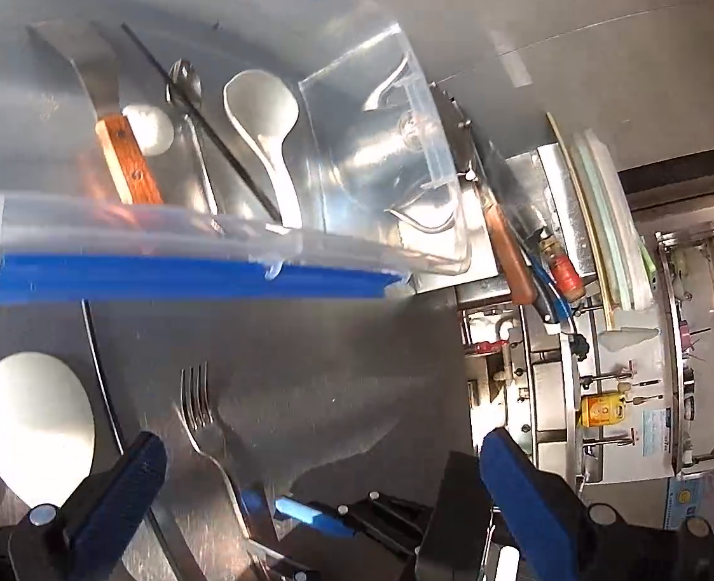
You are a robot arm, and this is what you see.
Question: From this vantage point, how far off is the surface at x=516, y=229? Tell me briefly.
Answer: The camera depth at the surface at x=516, y=229 is 48.8 centimetres.

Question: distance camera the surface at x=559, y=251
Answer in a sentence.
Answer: The range from the camera to the surface at x=559, y=251 is 48.3 centimetres.

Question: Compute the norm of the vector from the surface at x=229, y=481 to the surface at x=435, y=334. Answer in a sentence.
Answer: The Euclidean distance from the surface at x=229, y=481 to the surface at x=435, y=334 measures 37.8 centimetres.

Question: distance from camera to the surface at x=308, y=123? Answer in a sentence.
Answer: The camera sees the surface at x=308, y=123 at a depth of 41.7 centimetres.

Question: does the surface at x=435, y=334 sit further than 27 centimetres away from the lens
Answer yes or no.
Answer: Yes

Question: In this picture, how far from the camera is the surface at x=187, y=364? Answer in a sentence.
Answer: In camera coordinates, the surface at x=187, y=364 has a depth of 24.6 centimetres.

